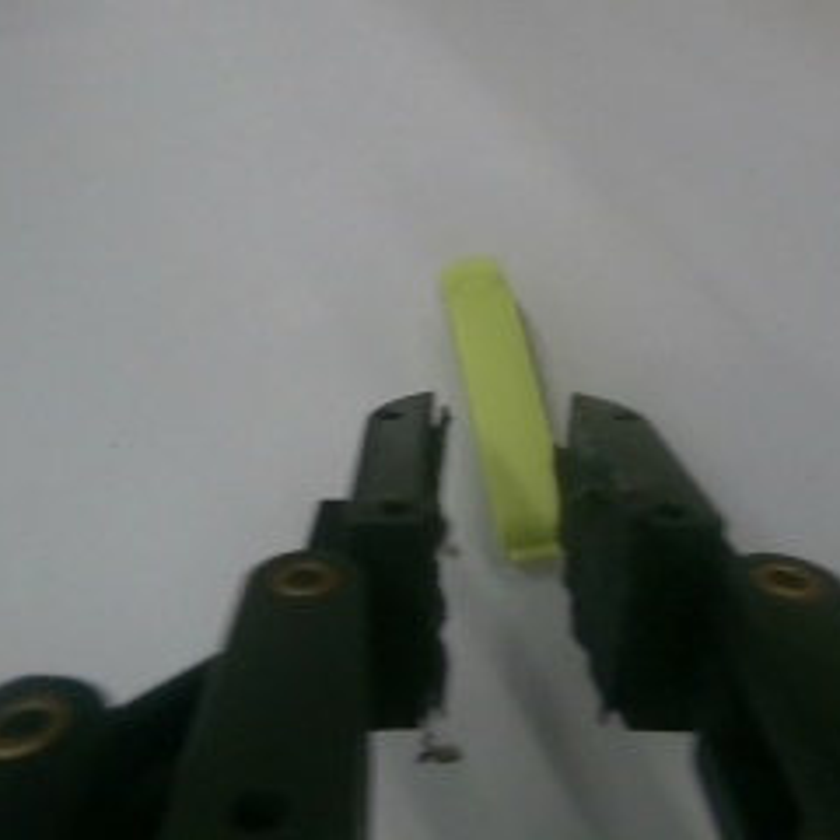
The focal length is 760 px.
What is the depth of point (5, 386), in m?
0.17
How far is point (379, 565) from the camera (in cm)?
8.0
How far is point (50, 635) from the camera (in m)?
0.14
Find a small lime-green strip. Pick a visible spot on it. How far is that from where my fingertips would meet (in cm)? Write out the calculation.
Where the fingertips would meet: pixel (485, 477), depth ≈ 11.2 cm
Small lime-green strip: pixel (505, 407), depth ≈ 14.2 cm
Forward = object depth - fingertip depth = 14.2 - 11.2 = 3.0 cm
Right of the fingertips ≈ 0.6 cm
Down from the fingertips ≈ -1.1 cm
Distance = sqrt(forward^2 + right^2 + down^2) = sqrt(3.0^2 + 0.6^2 + (-1.1)^2) = 3.3 cm
